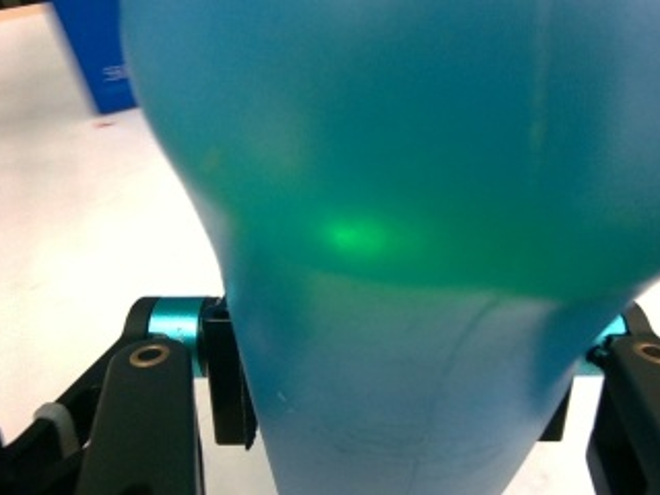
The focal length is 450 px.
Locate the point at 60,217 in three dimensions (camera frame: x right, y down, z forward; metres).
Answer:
(-0.164, -0.018, 0.270)

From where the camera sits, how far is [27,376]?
0.205 metres

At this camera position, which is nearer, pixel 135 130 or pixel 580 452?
pixel 580 452

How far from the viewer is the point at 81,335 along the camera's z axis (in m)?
0.219

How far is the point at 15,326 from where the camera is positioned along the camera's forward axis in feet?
0.727

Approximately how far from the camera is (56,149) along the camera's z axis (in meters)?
0.314

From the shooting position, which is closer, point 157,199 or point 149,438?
point 149,438

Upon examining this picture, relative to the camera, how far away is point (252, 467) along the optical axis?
0.182 m

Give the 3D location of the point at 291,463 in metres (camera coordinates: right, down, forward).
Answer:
(-0.007, 0.041, 0.084)

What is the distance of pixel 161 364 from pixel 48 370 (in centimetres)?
18.1

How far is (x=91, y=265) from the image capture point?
0.248 meters

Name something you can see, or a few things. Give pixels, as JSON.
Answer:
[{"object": "bottle", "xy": [446, 207]}]

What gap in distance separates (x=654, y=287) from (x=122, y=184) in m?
0.321

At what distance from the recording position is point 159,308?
0.086 m

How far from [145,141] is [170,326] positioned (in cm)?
27.4

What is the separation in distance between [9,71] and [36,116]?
8.7 cm

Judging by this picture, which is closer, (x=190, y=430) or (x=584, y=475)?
(x=190, y=430)

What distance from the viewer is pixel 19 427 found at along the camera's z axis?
7.48 inches
